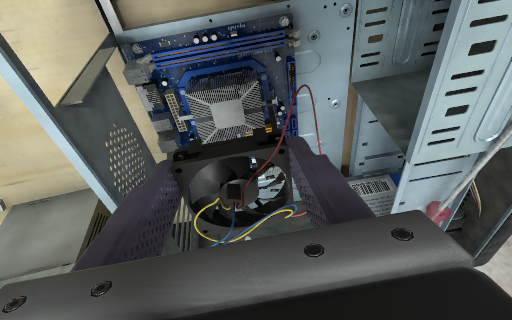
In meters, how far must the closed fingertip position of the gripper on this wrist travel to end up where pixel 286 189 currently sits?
0.042

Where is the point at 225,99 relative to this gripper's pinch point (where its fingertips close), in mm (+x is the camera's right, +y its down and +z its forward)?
(-18, -68, 123)

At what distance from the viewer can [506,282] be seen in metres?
0.480

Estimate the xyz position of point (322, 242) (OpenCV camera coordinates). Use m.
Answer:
(0.016, 0.020, 0.069)

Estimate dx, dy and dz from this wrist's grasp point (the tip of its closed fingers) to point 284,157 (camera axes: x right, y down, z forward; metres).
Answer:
(0.031, -0.005, -0.014)

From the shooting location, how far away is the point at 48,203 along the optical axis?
440 mm

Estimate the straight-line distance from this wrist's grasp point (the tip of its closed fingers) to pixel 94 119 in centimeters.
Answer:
12.6

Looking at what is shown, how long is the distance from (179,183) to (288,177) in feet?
0.221

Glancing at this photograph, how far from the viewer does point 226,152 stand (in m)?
0.168

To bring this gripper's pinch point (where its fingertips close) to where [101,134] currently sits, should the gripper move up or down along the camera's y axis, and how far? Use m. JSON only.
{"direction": "up", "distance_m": 0.024}

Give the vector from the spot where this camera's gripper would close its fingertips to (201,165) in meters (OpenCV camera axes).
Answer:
(-0.017, 0.000, -0.017)

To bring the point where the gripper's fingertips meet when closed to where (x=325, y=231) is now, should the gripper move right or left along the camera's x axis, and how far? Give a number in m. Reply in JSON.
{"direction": "right", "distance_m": 0.032}

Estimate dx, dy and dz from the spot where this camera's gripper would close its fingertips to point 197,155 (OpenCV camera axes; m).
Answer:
(-0.022, -0.006, -0.007)

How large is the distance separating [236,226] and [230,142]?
69 millimetres

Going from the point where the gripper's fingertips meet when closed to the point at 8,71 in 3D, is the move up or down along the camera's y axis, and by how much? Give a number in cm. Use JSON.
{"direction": "up", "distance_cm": 4.9}

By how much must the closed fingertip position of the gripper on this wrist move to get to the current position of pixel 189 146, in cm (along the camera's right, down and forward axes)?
(-2.6, -1.2, -1.0)

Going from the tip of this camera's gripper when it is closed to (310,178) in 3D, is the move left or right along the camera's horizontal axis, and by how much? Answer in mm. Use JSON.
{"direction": "right", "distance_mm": 38}

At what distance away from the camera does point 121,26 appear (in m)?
0.299

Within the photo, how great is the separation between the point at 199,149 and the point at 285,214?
0.258ft

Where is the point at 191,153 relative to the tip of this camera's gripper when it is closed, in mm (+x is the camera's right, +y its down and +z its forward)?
(-24, -7, -15)
